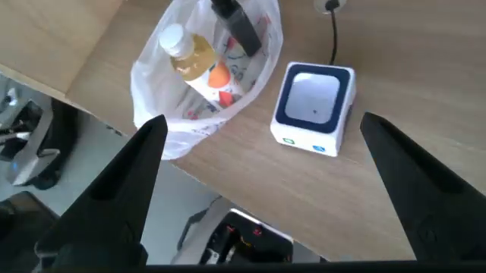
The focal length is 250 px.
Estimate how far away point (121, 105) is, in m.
0.583
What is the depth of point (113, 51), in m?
0.657
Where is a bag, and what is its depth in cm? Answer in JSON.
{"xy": [164, 95], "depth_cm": 48.3}
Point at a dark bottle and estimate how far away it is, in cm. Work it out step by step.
Location: (231, 20)
Endpoints: (229, 30), (247, 16)
Span in pixels = √((247 - 229)² + (30 - 16)²) = 23 px
Physical span ≈ 3.6 cm
Distance from the camera = focal length × physical span / span in pixels = 250 × 3.6 / 23 = 39.1 cm
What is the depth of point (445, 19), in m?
0.368
